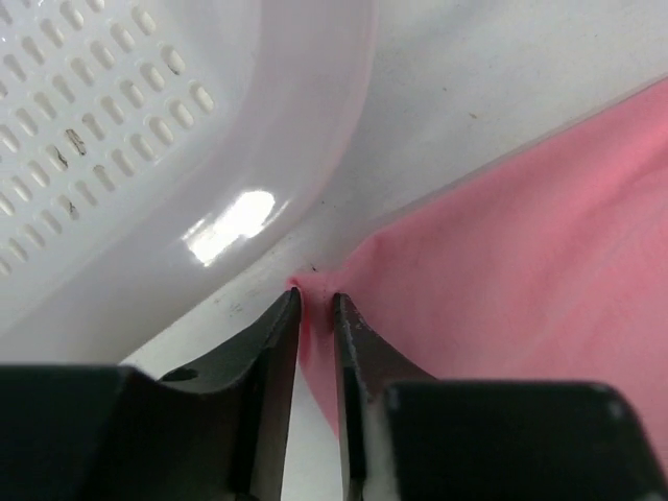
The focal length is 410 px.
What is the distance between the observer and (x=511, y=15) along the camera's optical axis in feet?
0.450

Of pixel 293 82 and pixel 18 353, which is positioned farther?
pixel 18 353

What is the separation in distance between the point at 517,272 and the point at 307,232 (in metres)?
0.079

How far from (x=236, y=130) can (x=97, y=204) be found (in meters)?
0.063

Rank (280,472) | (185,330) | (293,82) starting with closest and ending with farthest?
(280,472)
(293,82)
(185,330)

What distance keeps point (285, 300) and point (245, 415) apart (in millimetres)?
73

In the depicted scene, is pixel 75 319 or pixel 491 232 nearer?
pixel 491 232

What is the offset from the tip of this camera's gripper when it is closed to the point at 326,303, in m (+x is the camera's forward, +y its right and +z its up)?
(0.009, 0.003, -0.002)

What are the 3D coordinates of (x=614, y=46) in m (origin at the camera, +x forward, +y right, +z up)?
(0.137, 0.096, 0.070)

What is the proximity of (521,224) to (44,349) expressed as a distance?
0.658 ft

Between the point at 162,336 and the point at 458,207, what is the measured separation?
5.10 inches

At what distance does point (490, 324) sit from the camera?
0.504 feet

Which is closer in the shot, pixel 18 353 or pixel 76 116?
pixel 76 116

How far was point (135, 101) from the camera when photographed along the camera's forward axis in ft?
0.492

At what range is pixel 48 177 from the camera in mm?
158

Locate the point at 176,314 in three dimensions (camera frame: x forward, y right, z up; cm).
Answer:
(16.7, -6.4, -2.5)

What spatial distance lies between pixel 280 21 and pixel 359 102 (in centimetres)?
3.9

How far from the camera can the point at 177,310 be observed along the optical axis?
16.7 cm

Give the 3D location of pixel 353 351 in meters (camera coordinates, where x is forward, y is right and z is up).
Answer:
(0.091, 0.005, -0.022)

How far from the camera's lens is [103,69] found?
0.148 meters

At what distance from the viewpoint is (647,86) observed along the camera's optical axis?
0.456 ft

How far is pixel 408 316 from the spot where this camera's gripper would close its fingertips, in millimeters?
36

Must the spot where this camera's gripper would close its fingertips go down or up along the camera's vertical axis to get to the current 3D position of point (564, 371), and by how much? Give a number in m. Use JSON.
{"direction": "down", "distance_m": 0.028}

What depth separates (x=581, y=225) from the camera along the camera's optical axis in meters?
0.145

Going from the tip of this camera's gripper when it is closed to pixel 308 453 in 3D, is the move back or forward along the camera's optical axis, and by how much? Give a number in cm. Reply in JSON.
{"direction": "forward", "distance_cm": 2.8}

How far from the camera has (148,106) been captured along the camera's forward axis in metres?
0.150

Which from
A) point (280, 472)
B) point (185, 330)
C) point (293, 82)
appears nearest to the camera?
point (280, 472)
